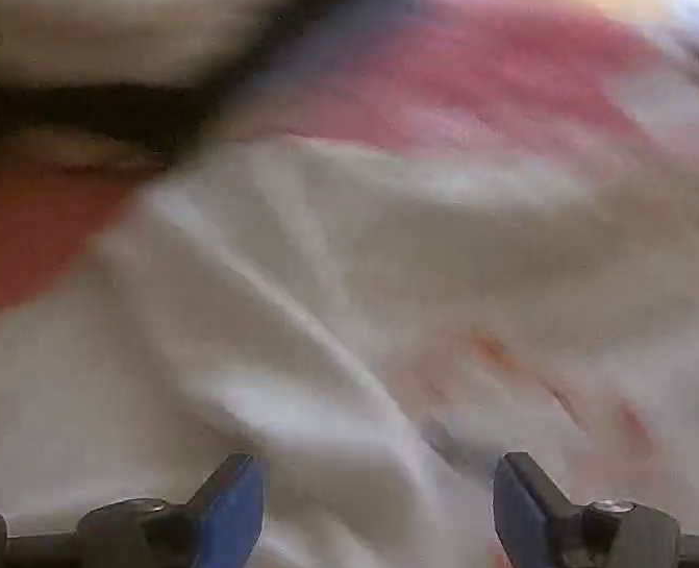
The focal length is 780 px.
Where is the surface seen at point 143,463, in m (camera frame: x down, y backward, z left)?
(0.079, -0.330, 0.092)

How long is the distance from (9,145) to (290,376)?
37.1 cm

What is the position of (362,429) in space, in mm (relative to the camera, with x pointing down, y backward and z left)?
(61, -323, -5)

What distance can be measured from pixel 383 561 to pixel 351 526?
0.066 ft

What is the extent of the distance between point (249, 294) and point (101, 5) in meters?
0.22

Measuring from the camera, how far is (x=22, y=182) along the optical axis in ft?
1.78

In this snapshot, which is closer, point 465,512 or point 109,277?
point 465,512

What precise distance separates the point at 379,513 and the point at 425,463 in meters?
0.03

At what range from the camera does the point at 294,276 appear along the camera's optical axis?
1.315ft

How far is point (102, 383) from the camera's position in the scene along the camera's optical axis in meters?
0.37

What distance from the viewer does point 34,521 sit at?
314mm

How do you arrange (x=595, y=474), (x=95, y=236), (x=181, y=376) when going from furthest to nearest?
(x=95, y=236) → (x=181, y=376) → (x=595, y=474)

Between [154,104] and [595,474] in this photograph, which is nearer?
[595,474]

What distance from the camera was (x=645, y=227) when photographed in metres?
0.38

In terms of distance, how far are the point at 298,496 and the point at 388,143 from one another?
24.3 centimetres

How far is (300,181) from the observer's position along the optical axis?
1.484 ft

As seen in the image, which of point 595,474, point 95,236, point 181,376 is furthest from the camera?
point 95,236

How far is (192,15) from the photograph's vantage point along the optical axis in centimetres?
41.5

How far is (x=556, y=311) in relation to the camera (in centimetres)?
35.1

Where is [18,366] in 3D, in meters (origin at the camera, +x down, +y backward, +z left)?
(0.044, -0.394, 0.181)

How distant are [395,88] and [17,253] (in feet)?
0.91

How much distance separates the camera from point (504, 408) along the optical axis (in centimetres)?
31.7

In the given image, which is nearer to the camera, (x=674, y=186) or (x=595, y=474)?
(x=595, y=474)
